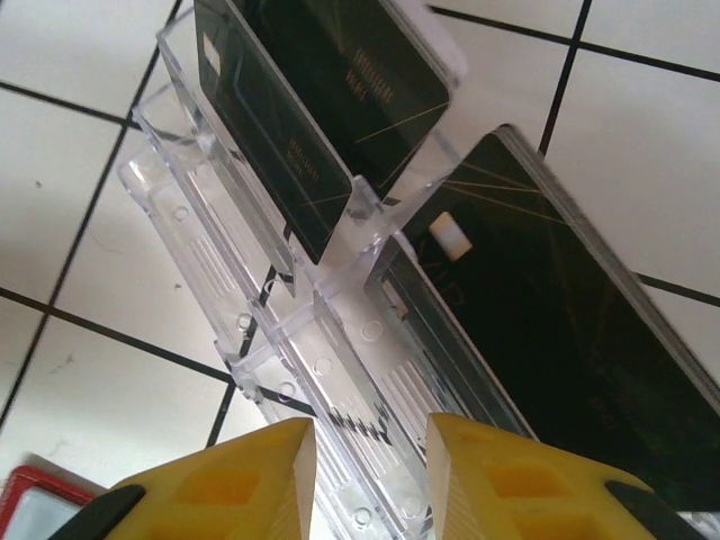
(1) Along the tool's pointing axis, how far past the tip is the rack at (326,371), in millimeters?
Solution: Approximately 88 millimeters.
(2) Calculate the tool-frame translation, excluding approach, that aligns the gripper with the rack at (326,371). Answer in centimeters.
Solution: It's 1.7 centimeters left and 5.3 centimeters down.
